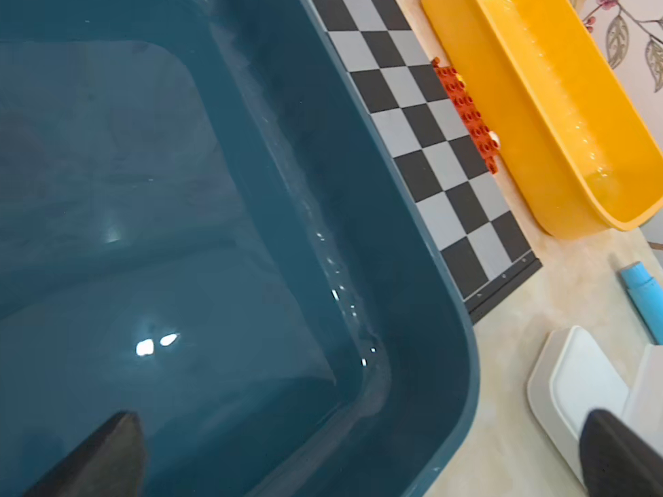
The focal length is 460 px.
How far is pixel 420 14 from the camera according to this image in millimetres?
479

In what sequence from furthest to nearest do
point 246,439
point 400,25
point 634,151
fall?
point 634,151, point 400,25, point 246,439

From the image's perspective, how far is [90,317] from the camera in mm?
228

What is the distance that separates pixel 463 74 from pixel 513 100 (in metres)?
0.069

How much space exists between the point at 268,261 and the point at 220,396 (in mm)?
74

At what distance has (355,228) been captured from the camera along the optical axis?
293 millimetres

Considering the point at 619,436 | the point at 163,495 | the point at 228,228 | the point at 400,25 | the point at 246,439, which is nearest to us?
the point at 619,436

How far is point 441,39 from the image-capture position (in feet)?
1.537

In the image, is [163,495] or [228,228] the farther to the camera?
[228,228]

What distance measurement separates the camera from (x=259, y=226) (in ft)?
0.941

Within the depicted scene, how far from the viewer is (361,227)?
0.290 metres

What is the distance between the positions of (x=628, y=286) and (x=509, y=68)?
276mm

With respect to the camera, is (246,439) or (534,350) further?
(534,350)

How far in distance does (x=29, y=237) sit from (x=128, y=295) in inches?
1.96

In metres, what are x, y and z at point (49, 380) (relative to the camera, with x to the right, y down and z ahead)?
(-0.119, 0.051, 0.214)

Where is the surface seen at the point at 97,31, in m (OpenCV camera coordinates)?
(-0.139, -0.123, 0.271)

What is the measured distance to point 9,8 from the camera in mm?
249

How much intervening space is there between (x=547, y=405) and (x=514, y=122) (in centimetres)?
23.6

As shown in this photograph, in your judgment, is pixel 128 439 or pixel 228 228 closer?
pixel 128 439

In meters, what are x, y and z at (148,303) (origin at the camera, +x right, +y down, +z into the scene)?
(-0.090, 0.024, 0.242)

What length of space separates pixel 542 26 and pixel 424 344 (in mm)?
516

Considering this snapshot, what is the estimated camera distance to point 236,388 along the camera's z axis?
0.252 metres

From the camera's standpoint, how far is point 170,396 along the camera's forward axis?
23.6 centimetres
